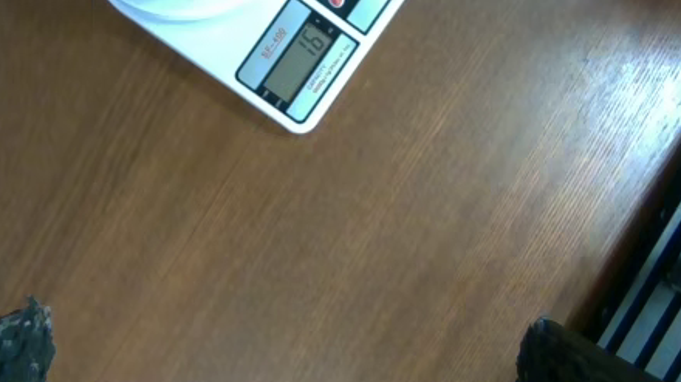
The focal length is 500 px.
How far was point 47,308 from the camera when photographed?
33.4 cm

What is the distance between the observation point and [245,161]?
1.126ft

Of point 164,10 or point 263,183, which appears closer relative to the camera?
point 164,10

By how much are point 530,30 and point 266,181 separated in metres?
0.211

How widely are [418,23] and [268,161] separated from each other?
14.2cm

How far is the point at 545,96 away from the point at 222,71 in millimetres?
222

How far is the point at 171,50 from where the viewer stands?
0.340m

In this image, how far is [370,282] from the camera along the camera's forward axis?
1.146 ft

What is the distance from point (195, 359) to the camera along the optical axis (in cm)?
34.1

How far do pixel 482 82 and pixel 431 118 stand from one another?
0.142ft

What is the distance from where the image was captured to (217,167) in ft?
1.122

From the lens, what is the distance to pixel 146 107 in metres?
0.339

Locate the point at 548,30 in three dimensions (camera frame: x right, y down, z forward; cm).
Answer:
(14.4, -11.2, 35.7)

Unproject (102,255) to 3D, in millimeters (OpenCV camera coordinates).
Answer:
(-165, 45, 337)

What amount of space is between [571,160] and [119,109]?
31.5 cm

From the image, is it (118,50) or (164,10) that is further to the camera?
(118,50)

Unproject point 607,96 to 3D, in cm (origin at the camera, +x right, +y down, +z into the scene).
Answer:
(18.3, -6.6, 36.0)

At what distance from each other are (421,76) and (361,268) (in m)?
0.139

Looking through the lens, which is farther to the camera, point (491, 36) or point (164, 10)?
point (491, 36)

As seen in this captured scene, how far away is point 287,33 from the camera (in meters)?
0.325

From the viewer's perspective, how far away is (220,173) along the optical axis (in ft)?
1.122
